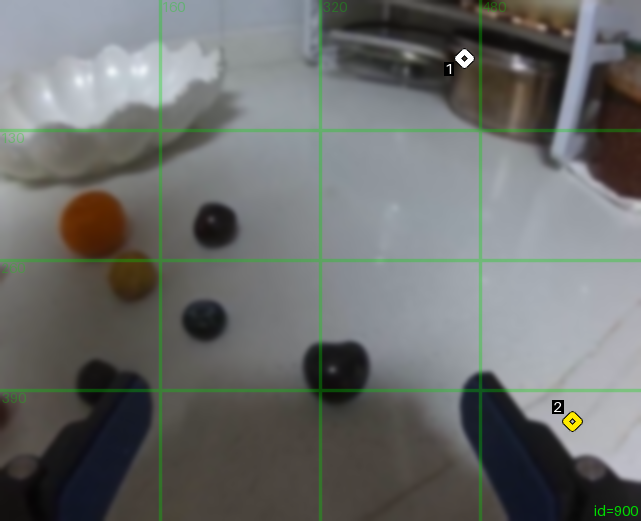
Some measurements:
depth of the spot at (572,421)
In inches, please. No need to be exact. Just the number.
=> 7
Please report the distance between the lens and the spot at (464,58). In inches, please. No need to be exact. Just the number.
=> 16
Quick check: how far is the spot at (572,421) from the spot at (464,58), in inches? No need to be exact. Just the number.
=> 15
